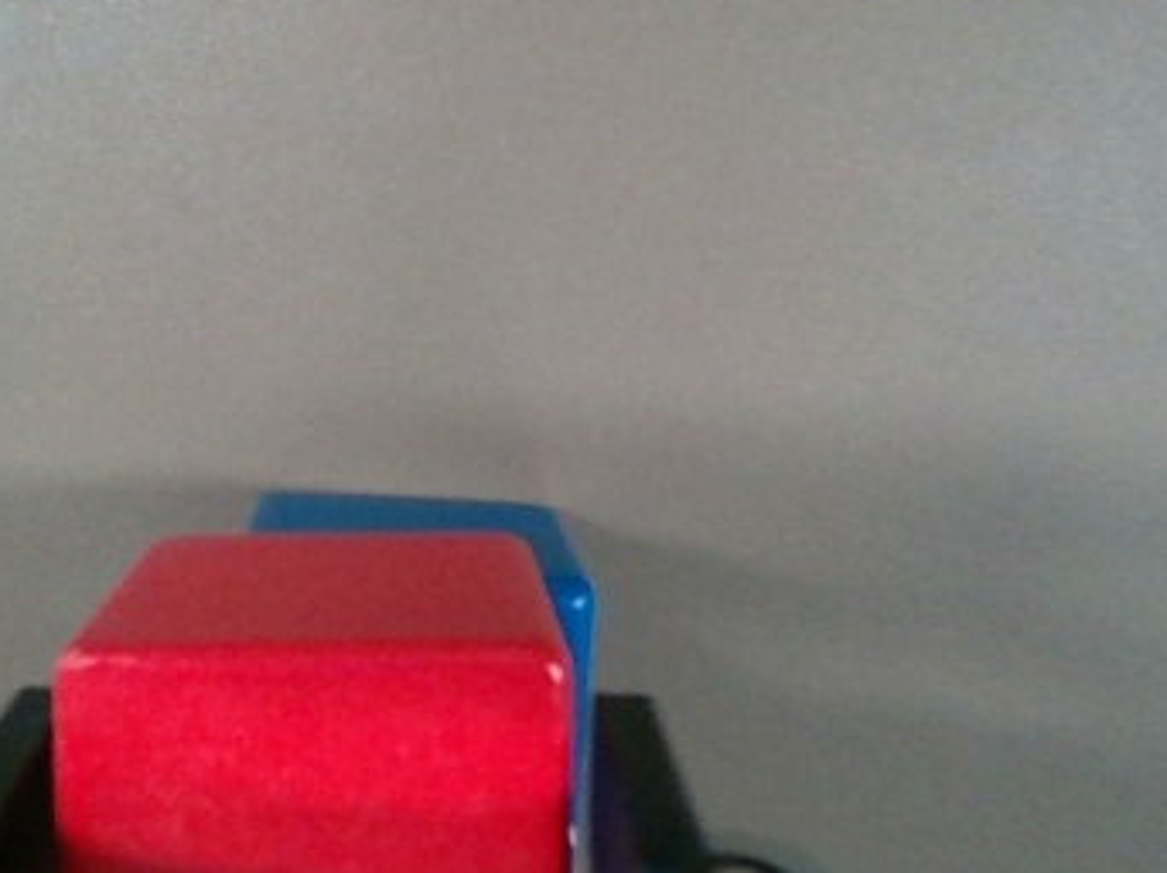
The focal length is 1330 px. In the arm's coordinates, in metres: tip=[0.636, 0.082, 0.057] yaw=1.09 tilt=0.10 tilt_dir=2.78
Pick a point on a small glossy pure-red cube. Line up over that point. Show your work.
Small glossy pure-red cube: pixel (315, 806)
Where the gripper would land: (344, 761)
Error right in the image ≈ 0.000 m
Error up in the image ≈ 0.010 m (measured parallel to the ground, though from here the point appears below the landing spot)
Image right, in the arm's axes = (cos(yaw), sin(yaw)) = (cos(1.09), sin(1.09)) = (0.462, 0.887)
Image up, in the arm's axes = (-sin(yaw), cos(yaw)) = (-0.887, 0.462)
Move = error right · image right + error up · image up = 0.000 · (0.462, 0.887) + 0.010 · (-0.887, 0.462) = (-0.009, 0.005) m
New position = tip + move = (0.636, 0.082) + (-0.009, 0.005) = (0.627, 0.087) m
Distance to move = √((-0.009)² + 0.005²) = 0.010 m
Lined up before moving (within 0.02 m)? 0.010 < 0.02, so yes
